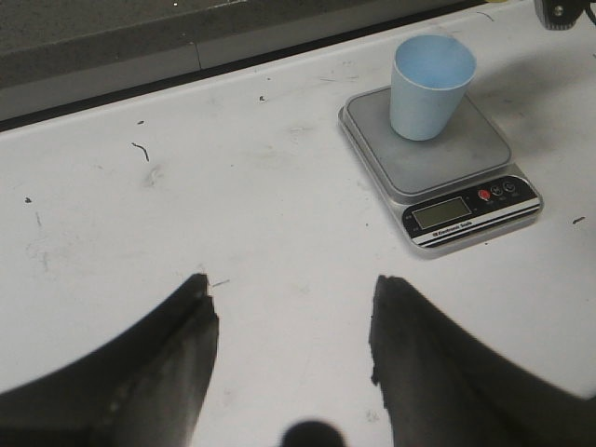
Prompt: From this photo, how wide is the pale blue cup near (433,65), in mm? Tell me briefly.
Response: The pale blue cup near (433,65) is approximately 67 mm in width.

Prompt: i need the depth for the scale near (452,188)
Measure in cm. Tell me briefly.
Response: The range from the camera to the scale near (452,188) is 45 cm.

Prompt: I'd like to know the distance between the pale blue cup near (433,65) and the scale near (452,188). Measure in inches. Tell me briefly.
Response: distance from the pale blue cup near (433,65) to the scale near (452,188) is roughly 5 in

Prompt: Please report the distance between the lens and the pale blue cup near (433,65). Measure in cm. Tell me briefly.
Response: From the lens, the pale blue cup near (433,65) is about 46 cm away.

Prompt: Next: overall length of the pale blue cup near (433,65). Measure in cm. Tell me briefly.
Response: The real-world length of the pale blue cup near (433,65) comes to approximately 10 cm.

